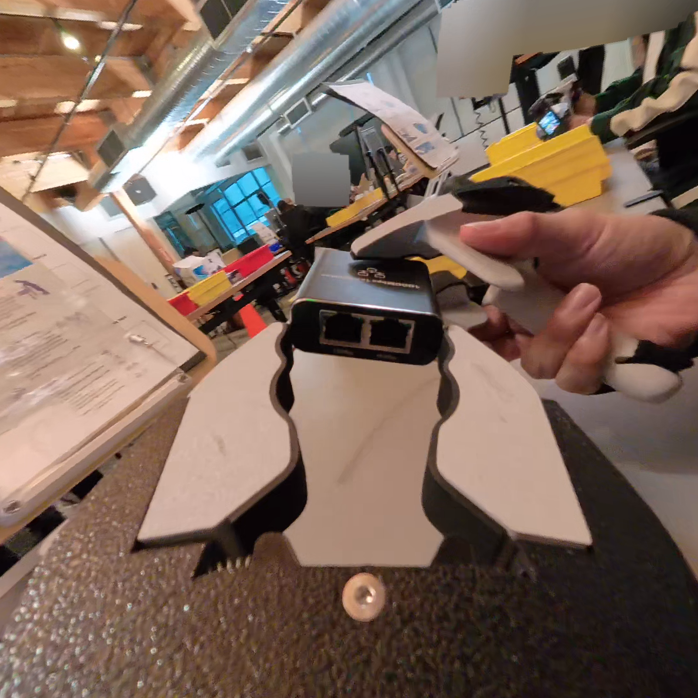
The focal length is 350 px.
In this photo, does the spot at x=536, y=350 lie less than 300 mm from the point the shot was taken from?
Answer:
yes
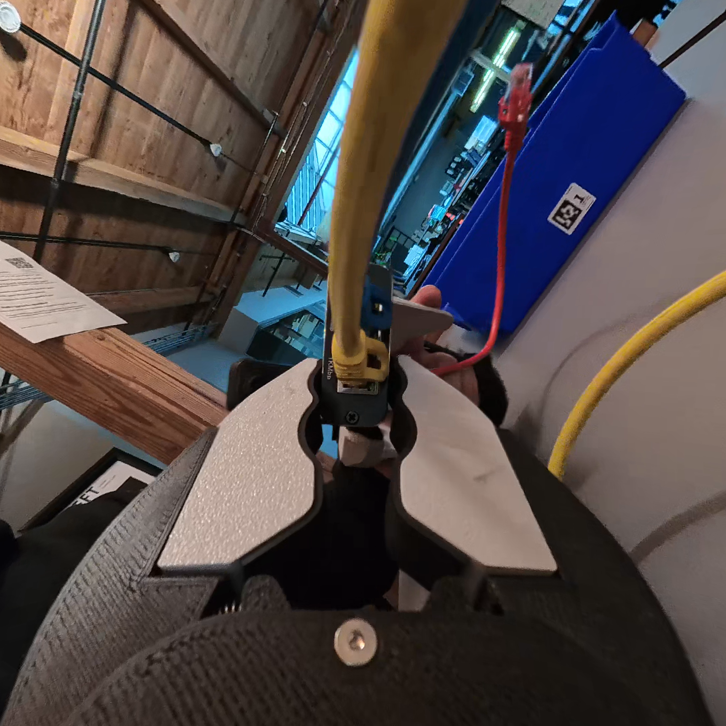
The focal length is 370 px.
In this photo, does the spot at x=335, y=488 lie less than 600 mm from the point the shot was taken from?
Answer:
yes
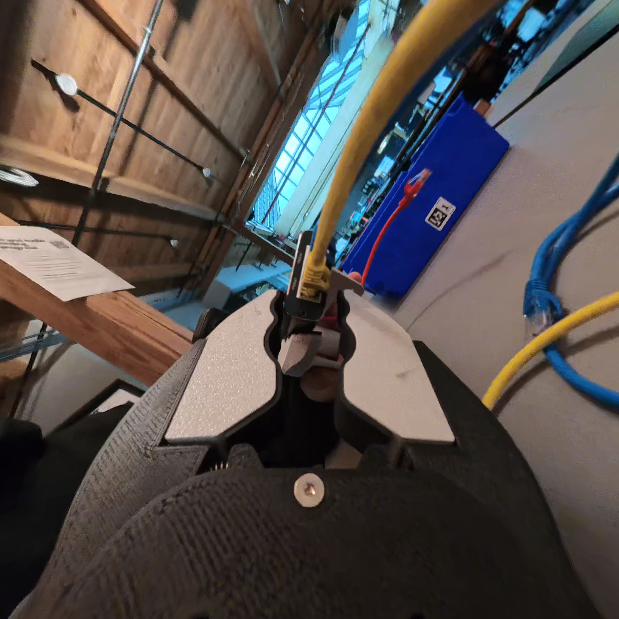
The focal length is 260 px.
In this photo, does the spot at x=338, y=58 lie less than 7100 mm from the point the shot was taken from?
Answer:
yes
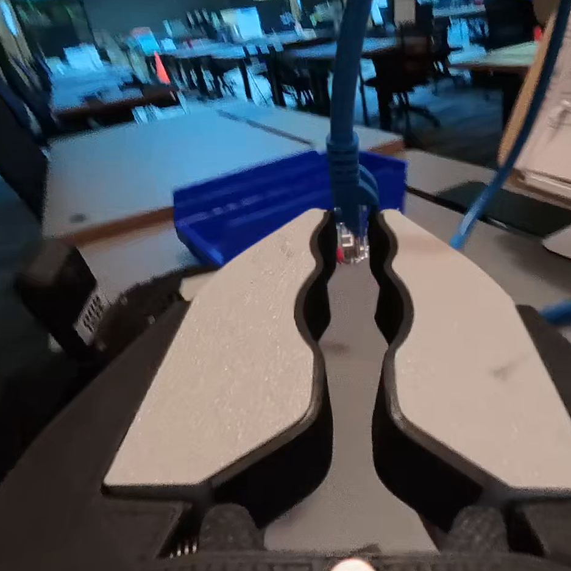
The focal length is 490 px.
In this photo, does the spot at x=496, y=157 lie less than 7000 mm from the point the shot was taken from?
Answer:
yes
